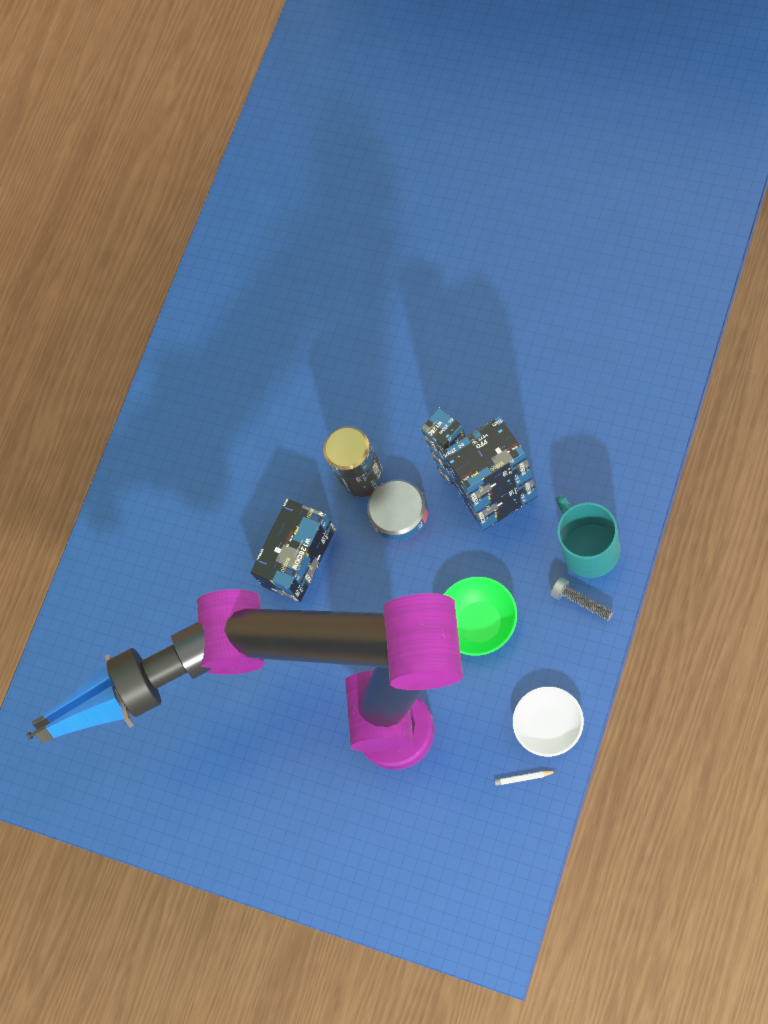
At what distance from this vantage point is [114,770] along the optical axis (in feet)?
7.57

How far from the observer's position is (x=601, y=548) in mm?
2279

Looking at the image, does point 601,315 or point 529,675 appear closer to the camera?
point 529,675

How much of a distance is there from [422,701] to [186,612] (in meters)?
0.39

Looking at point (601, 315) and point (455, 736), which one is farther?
point (601, 315)

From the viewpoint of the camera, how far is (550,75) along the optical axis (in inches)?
100.67

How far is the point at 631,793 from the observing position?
2864 mm

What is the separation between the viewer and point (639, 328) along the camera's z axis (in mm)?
2385

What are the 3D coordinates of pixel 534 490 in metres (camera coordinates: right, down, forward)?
(0.215, -0.031, 2.298)

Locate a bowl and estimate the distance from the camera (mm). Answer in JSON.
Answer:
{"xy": [548, 721], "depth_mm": 2212}

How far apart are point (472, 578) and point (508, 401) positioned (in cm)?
29.0

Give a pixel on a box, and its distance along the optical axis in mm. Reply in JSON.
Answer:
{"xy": [293, 550], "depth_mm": 2291}

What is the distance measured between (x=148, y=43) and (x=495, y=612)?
1.91m

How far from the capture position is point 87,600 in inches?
94.64

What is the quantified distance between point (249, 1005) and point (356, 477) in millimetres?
1105

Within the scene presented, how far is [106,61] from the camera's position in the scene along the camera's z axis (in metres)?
3.61

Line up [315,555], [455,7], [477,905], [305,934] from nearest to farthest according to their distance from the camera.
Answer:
[477,905] → [315,555] → [455,7] → [305,934]

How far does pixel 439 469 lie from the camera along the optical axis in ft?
7.65

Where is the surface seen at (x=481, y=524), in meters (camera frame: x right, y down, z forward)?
(0.139, 0.018, 2.298)
